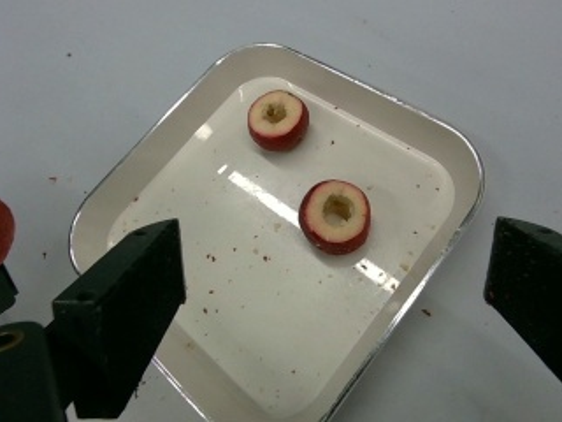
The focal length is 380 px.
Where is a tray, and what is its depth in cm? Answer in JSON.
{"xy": [288, 317], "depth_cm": 16.0}
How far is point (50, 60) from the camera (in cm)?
26.9
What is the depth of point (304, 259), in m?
0.17
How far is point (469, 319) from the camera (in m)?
0.15
